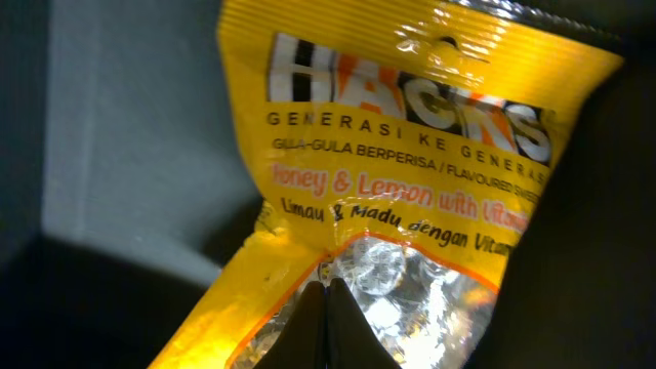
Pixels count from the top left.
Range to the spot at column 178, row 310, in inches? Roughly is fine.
roughly 6 in

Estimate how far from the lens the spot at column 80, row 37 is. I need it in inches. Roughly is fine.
roughly 5 in

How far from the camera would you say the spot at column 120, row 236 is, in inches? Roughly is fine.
roughly 6 in

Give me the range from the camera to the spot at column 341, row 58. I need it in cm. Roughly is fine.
roughly 10 cm

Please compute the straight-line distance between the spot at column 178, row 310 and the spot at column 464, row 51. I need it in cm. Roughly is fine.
roughly 16 cm

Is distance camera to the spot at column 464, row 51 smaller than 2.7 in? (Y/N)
N

